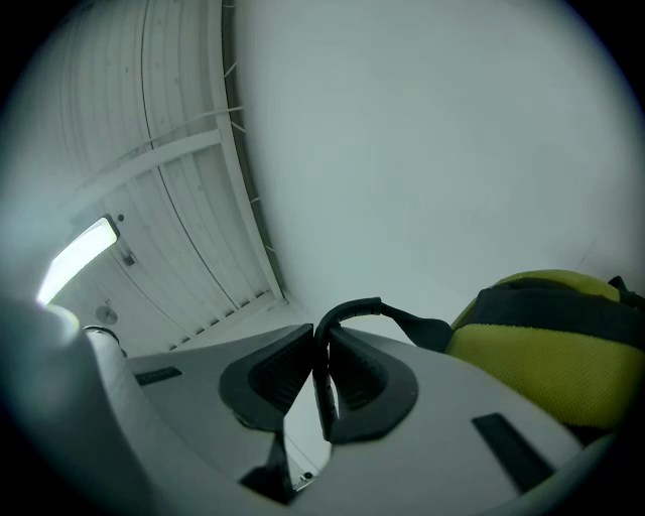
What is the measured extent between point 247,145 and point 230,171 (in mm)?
229

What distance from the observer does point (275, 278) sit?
1.617 m

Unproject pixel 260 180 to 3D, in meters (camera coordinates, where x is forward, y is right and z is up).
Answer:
(0.979, -0.459, 0.537)

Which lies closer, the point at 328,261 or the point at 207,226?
the point at 328,261

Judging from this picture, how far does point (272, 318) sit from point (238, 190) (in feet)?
4.676

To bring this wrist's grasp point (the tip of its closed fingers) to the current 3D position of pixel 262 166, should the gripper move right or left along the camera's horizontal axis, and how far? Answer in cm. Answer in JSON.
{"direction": "left", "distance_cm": 39.8}

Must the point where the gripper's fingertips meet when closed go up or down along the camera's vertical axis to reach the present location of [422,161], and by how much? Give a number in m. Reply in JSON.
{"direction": "up", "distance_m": 0.256}

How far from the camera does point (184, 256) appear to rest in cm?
106.0

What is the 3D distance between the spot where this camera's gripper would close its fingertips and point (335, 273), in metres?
0.672

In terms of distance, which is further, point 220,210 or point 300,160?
point 220,210

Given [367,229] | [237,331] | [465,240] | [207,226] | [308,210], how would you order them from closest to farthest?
[465,240]
[367,229]
[308,210]
[207,226]
[237,331]

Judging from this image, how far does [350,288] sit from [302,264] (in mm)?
434

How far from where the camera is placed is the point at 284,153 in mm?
641

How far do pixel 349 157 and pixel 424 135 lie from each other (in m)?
0.224

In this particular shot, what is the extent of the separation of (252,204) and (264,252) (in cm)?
44.9

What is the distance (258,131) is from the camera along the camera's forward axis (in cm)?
72.4

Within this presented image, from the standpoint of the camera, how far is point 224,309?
1540mm

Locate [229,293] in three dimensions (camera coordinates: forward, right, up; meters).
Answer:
(1.503, -1.056, -0.415)

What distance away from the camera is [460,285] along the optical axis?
1.000ft

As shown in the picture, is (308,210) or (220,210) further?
(220,210)

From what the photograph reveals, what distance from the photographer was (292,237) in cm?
97.5

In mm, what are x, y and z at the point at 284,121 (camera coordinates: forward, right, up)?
(534, -178, 595)

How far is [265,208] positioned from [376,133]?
1.003 m

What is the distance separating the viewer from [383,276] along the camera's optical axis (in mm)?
517

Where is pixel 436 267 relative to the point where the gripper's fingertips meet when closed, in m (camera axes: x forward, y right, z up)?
(0.238, 0.296, 0.024)

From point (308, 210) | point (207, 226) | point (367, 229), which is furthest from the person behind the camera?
point (207, 226)

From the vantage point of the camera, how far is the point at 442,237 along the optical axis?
0.995 feet
